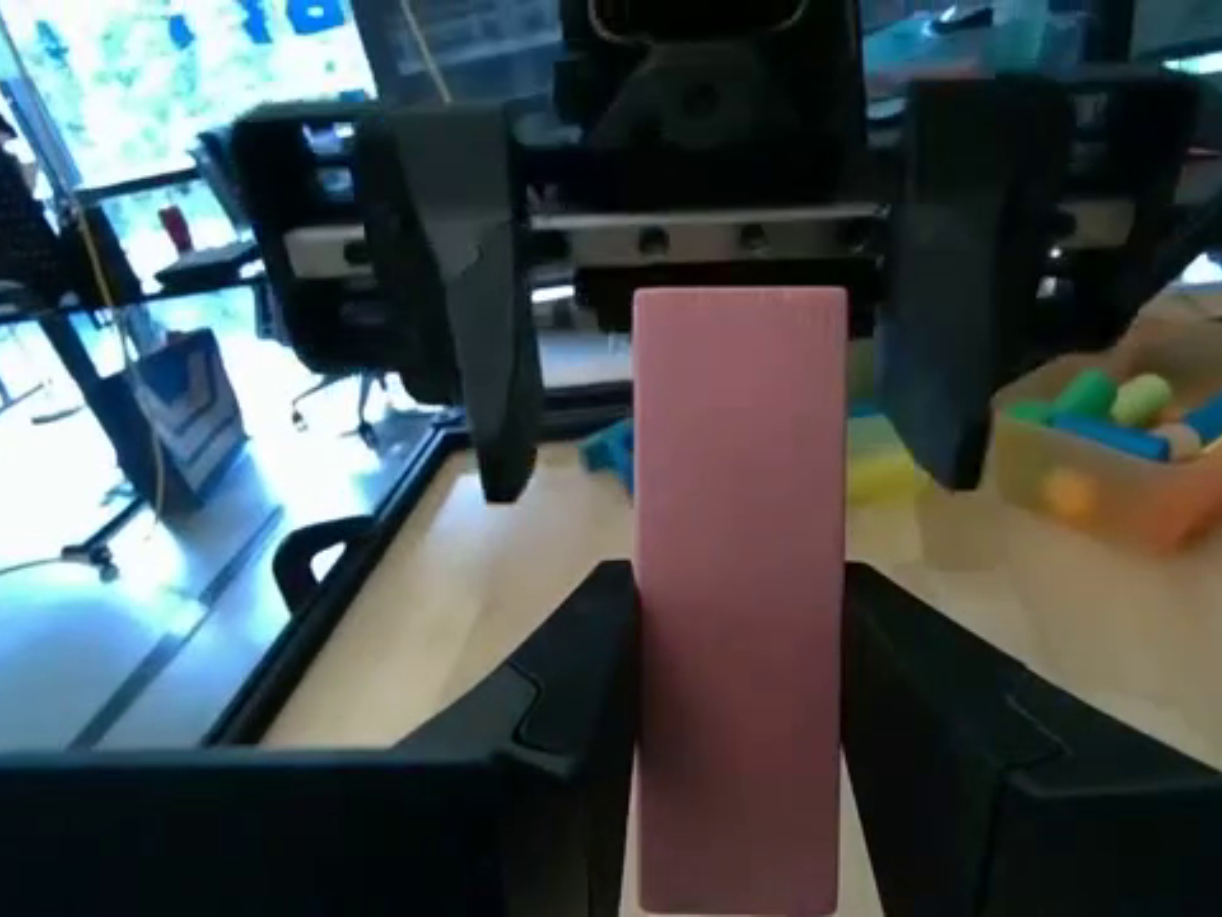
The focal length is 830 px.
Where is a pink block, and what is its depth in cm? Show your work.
Position in the image: (739, 347)
Endpoints: (642, 601), (838, 601)
Size in the image = 838 - 642 = 196 px
Real size ≈ 2.3 cm
Distance = focal length · real size / size in the image = 830 · 2.3 / 196 = 9.7 cm
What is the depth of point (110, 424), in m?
2.595
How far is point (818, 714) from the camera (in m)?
0.093
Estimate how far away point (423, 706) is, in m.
0.468
